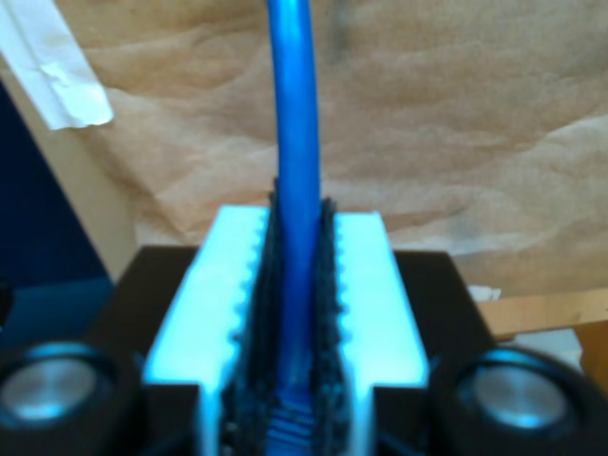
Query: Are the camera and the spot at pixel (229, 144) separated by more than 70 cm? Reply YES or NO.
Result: NO
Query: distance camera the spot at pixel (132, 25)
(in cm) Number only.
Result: 29
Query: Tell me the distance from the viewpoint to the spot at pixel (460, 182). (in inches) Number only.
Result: 14
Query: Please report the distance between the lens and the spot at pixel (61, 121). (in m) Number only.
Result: 0.32
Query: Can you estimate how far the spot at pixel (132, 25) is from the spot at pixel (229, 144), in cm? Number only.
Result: 8
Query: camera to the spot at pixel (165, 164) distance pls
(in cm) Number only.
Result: 34
